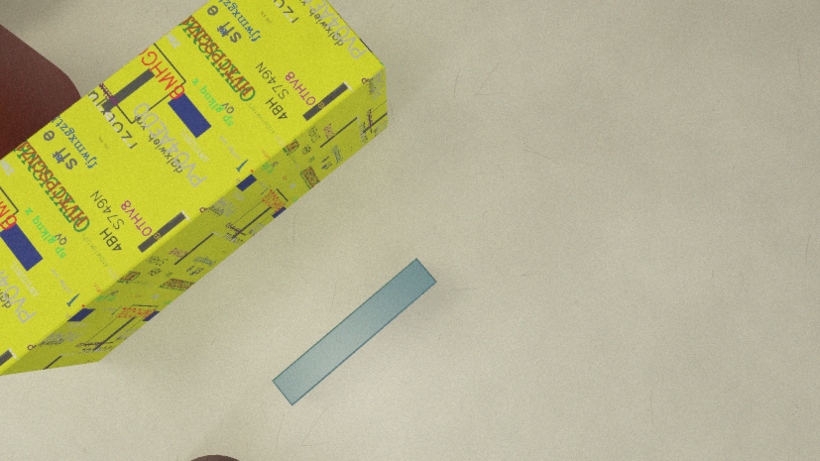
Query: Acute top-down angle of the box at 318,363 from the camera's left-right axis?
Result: 40°
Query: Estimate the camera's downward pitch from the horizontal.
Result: 82°
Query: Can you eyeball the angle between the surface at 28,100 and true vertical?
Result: 0°
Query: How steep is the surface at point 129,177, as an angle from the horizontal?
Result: 0°
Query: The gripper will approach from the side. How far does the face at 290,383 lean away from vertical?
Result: 90°
